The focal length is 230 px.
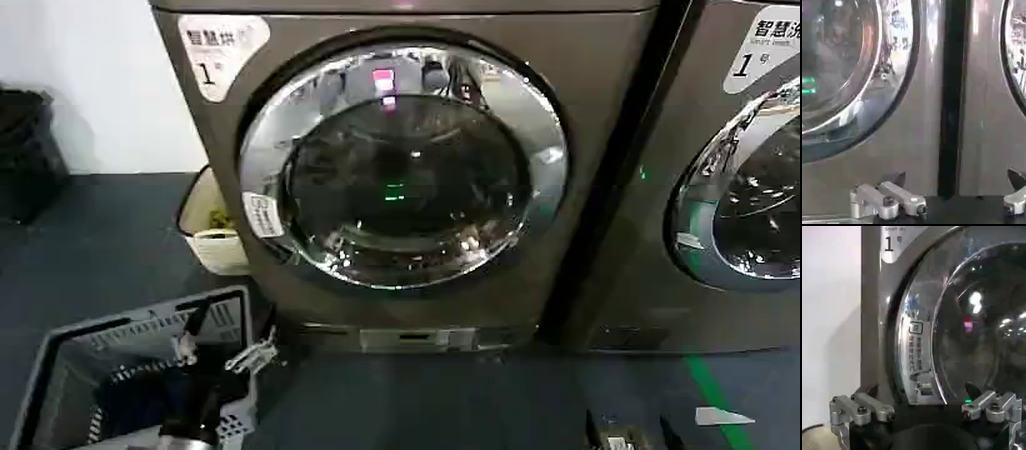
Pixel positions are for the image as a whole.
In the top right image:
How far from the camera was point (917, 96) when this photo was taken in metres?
0.531

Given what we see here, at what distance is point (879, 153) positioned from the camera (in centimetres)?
55.0

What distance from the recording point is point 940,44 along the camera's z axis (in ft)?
1.679

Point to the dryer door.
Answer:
(803, 63)

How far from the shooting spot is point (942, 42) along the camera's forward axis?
511mm

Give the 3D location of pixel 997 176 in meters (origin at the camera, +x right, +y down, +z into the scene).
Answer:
(0.203, 0.157, 0.544)

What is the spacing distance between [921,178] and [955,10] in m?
0.387

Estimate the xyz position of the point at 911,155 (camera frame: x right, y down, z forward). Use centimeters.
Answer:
(-0.5, 10.1, 55.1)

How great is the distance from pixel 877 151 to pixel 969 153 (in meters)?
0.211

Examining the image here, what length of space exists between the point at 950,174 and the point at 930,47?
0.987 ft

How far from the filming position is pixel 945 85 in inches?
20.90

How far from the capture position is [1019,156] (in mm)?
537

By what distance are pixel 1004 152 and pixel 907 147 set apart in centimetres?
23.1

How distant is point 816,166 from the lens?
1.815 feet

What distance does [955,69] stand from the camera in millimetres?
524
